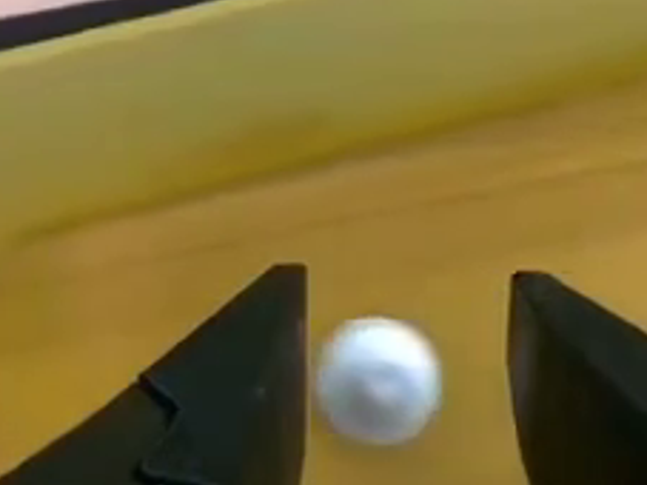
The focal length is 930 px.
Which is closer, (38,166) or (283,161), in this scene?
(38,166)

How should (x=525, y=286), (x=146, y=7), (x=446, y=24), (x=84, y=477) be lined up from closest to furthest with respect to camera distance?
(x=84, y=477)
(x=525, y=286)
(x=446, y=24)
(x=146, y=7)

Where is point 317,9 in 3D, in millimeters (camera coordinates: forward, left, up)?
(116, 1, 30)

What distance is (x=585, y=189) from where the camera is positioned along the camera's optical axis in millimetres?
174

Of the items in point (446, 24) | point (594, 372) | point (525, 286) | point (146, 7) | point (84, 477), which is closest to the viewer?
point (84, 477)

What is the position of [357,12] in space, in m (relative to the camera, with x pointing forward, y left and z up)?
(0.119, -0.005, 0.030)

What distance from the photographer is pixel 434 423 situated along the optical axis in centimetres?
16.8

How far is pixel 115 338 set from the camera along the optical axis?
172 millimetres

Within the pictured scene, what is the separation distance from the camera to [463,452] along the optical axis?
16.8cm

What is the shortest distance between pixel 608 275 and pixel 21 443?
11.1 centimetres

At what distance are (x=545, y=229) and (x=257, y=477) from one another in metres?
0.11

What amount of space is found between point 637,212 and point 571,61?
0.109ft

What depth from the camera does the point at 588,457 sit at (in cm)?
8.5

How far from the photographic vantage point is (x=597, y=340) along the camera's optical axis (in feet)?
0.28

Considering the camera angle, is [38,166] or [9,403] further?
[9,403]

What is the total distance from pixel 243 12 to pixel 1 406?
95 mm

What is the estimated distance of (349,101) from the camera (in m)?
0.15

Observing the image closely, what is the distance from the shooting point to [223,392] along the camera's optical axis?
0.07m

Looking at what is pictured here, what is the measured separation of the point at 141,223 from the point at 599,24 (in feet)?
0.29

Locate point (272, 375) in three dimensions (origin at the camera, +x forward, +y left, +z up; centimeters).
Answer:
(7.8, 0.4, -1.1)

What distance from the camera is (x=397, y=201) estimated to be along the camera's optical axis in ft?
0.57

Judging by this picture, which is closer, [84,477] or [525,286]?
[84,477]
